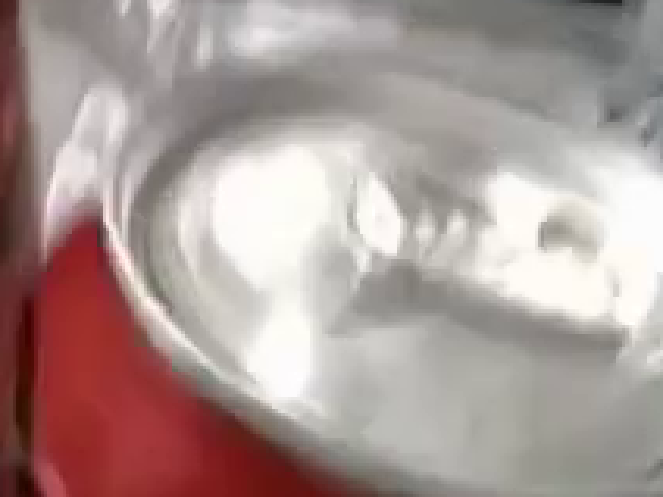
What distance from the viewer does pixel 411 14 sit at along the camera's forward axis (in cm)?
40.8

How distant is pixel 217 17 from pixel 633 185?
30.3 cm

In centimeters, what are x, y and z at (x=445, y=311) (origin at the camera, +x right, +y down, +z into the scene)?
(0.9, 0.5, 8.1)

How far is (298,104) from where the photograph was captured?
9.5 cm

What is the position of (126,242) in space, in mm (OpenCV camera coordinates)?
(-16, 0, 79)

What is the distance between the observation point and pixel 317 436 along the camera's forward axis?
68 mm

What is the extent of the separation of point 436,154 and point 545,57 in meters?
0.31

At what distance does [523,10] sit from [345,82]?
34.5 centimetres

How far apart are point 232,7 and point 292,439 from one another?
0.34 meters

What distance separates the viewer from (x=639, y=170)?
0.10 m

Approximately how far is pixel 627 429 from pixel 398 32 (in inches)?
12.93

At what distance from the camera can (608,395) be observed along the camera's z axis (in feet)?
0.26

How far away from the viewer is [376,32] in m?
0.39

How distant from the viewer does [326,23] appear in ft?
1.27

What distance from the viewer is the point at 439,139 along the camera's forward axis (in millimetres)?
96

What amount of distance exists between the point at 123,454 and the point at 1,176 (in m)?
0.08

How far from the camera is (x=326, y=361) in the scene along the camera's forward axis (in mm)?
75

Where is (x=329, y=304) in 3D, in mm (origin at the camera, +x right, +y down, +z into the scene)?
(0, 4, 79)
